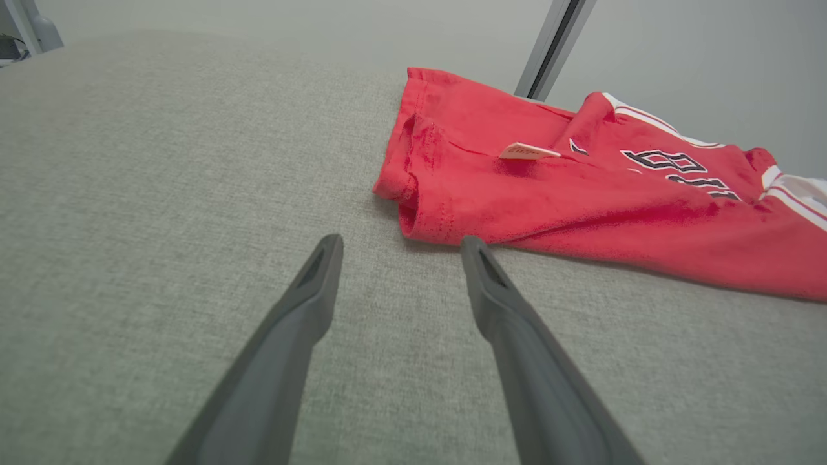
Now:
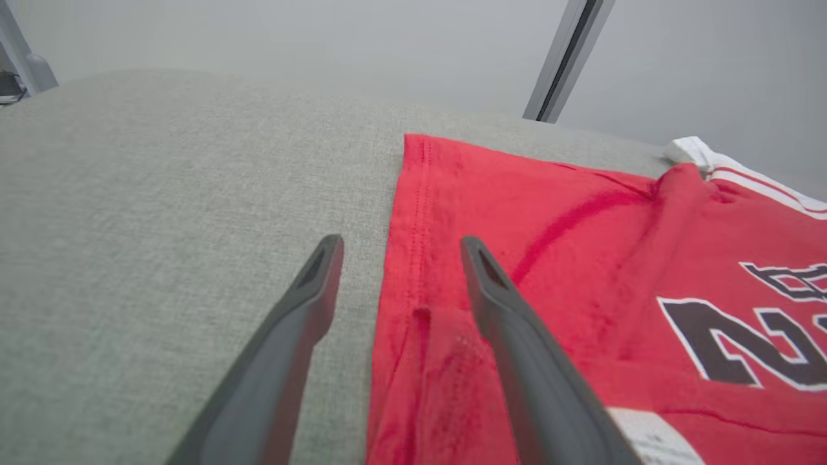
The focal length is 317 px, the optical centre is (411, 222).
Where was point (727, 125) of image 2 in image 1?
[699, 117]
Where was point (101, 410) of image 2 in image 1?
[174, 249]
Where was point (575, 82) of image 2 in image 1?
[561, 70]
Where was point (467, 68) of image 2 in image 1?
[461, 50]
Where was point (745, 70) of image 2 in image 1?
[717, 65]
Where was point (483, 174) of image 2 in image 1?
[467, 124]
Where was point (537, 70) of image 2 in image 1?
[526, 56]
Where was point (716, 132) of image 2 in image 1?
[688, 122]
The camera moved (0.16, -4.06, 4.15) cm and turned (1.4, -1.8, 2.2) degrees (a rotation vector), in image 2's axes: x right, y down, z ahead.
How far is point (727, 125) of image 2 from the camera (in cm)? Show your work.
Same point in image 1: (699, 117)
Lens distortion: too large to triangulate
Depth ≈ 58.8 cm
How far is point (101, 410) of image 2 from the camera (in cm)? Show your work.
Same point in image 1: (174, 249)
Lens distortion: too large to triangulate
Depth ≈ 9.3 cm
